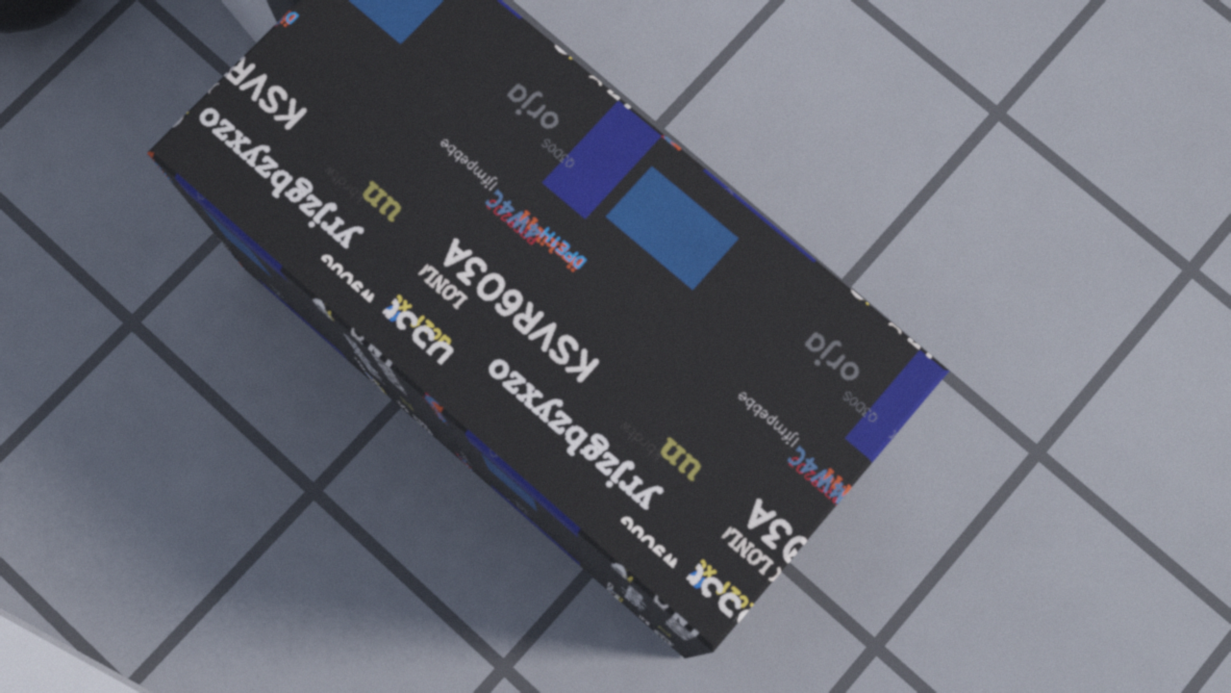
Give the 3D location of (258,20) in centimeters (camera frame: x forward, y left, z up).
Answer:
(30.9, 7.4, 6.7)

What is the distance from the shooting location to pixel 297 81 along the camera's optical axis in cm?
26.1

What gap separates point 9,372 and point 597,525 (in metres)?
0.15

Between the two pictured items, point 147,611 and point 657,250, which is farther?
point 147,611

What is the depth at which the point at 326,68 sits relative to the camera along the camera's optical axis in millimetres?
262

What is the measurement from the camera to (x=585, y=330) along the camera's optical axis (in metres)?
0.25

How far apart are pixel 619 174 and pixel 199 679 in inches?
5.61

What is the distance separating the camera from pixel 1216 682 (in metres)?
0.32

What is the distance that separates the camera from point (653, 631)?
31.6 cm

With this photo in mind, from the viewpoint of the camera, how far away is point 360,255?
25.4 centimetres

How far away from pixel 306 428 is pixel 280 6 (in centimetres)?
9.2

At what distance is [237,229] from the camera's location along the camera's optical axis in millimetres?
255

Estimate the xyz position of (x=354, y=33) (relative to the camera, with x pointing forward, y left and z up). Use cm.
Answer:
(26.3, 4.6, 5.5)

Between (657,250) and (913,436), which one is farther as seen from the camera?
(913,436)

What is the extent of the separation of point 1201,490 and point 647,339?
145 millimetres

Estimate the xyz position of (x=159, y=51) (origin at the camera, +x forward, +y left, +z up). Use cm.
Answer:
(34.2, 10.4, 6.7)

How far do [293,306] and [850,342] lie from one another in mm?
120

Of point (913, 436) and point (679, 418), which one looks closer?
point (679, 418)

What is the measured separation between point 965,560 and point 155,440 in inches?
6.92

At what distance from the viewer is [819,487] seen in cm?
24.7

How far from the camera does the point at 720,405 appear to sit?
0.819ft
